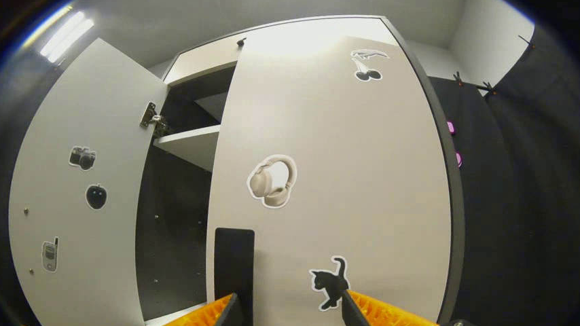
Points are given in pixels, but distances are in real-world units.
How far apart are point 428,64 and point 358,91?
1.749 meters

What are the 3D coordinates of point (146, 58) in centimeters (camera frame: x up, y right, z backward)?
(153.4, -170.9, -194.4)

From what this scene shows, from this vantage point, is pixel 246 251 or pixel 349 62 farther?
pixel 349 62

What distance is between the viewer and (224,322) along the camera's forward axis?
0.308 ft

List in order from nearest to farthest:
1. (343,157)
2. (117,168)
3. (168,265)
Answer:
(343,157)
(117,168)
(168,265)

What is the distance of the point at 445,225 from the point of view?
17.9cm

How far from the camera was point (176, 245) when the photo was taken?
436 millimetres

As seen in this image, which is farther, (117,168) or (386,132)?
(117,168)

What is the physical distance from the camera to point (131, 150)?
0.335 metres

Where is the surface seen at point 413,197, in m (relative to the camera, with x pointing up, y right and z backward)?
(-0.037, 0.130, -0.199)

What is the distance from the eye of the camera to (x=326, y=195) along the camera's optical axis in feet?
0.721

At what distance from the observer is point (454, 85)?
0.738 metres

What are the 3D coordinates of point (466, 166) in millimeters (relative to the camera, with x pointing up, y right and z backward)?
(16, 626, -590)

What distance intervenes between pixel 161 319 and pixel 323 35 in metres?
0.748

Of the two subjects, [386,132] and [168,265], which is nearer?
[386,132]

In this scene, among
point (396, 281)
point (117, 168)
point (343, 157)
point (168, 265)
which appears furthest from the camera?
point (168, 265)

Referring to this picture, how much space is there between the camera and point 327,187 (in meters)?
0.223

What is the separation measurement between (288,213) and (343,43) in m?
0.321

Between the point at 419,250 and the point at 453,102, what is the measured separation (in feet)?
2.845

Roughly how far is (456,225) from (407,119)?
0.496 feet

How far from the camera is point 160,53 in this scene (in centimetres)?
191.8

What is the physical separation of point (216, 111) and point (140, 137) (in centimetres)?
25.7

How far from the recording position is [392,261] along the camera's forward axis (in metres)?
0.178
